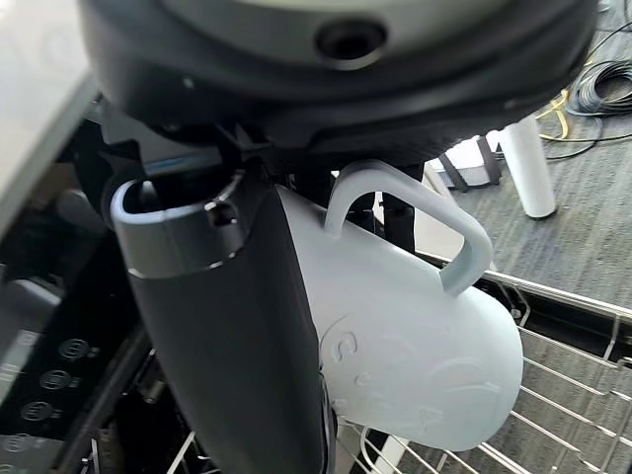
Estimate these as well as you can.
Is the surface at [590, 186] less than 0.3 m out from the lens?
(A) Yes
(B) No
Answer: (B) No
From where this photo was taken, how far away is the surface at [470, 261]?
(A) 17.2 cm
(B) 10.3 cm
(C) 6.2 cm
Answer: (B) 10.3 cm
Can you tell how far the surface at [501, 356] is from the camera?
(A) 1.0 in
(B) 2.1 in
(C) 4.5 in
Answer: (C) 4.5 in
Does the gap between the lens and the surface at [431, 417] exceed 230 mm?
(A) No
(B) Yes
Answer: (A) No
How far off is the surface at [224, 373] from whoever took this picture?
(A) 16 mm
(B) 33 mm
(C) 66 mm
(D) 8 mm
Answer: (C) 66 mm
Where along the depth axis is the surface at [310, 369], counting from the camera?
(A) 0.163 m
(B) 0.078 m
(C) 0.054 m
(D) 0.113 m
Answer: (B) 0.078 m
